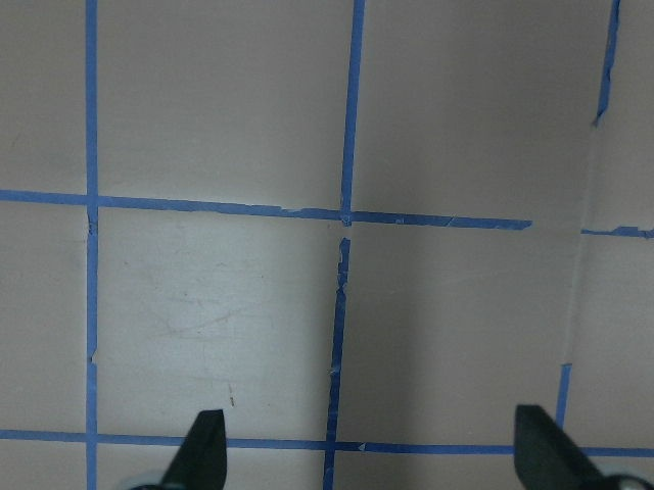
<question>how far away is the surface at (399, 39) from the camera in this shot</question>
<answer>The camera sees the surface at (399, 39) at a depth of 17.4 in.</answer>
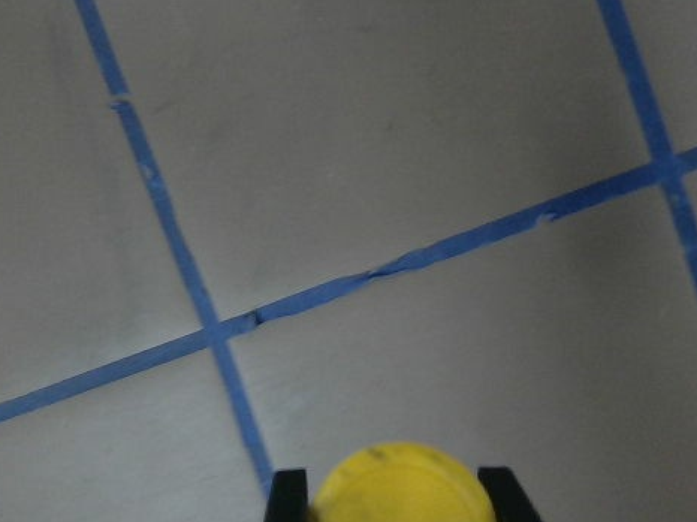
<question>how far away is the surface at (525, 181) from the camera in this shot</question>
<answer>The camera sees the surface at (525, 181) at a depth of 13.3 in.</answer>
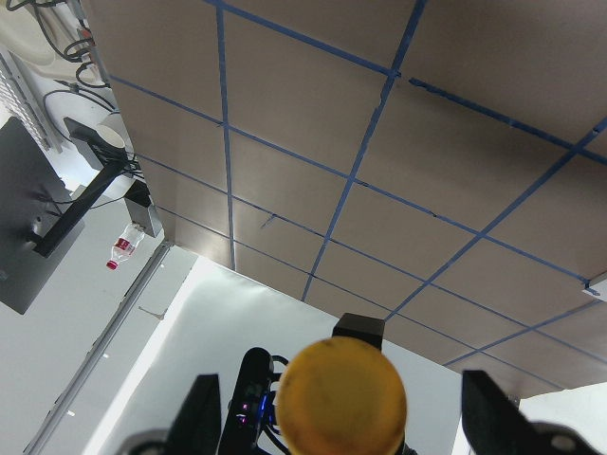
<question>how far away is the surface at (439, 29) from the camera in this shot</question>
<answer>The camera sees the surface at (439, 29) at a depth of 18.7 in.</answer>
